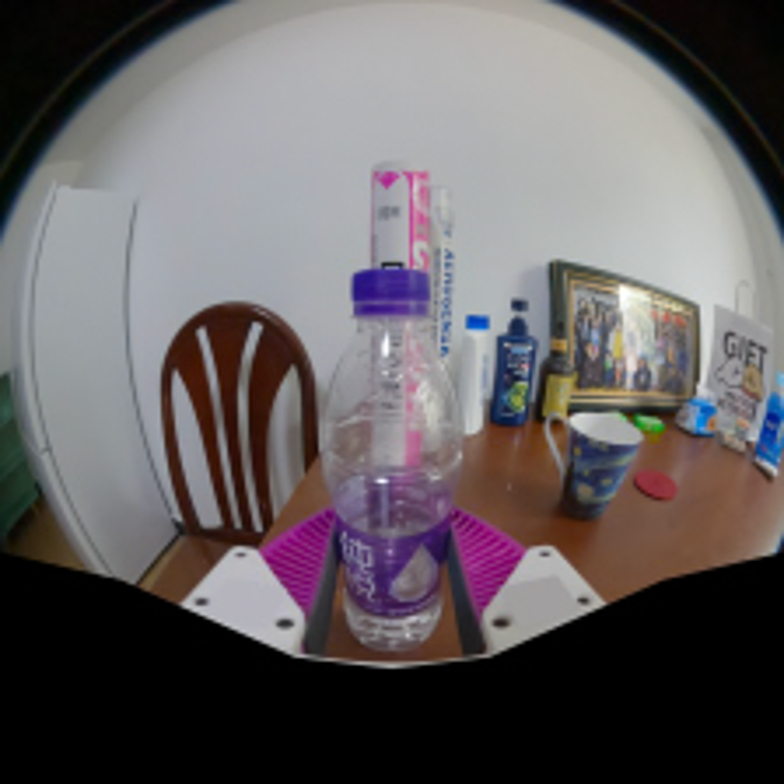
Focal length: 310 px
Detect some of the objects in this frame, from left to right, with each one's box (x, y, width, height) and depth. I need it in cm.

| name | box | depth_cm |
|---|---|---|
| wooden chair | [161, 301, 157, 245] | 56.9 |
| pink and white canister | [371, 161, 59, 112] | 27.3 |
| white bottle | [458, 315, 32, 119] | 48.7 |
| dark blue pump bottle | [490, 298, 49, 129] | 51.1 |
| dark glass bottle | [536, 336, 38, 84] | 52.9 |
| blue patterned mug | [546, 413, 94, 105] | 24.1 |
| framed group photo | [550, 259, 150, 154] | 59.2 |
| green plastic object | [634, 413, 31, 28] | 49.6 |

